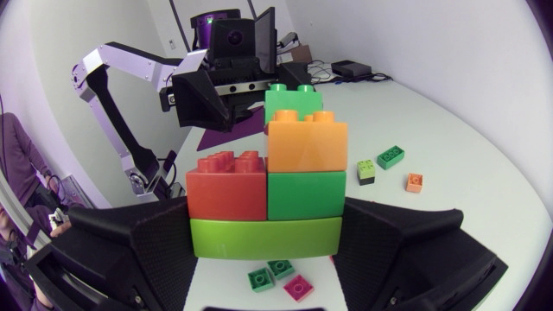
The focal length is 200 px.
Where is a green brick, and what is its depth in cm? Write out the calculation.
Location: (297, 98)
Edges: (263, 105), (322, 97)
Span in the image = sqrt((322 - 263)^2 + (105 - 97)^2) = 60 px
Actual span ≈ 3.5 cm
Depth = focal length * actual span / span in the image = 200 * 3.5 / 60 = 11.7 cm
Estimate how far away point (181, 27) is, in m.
2.182
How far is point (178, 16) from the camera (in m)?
2.095
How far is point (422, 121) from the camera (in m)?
0.454
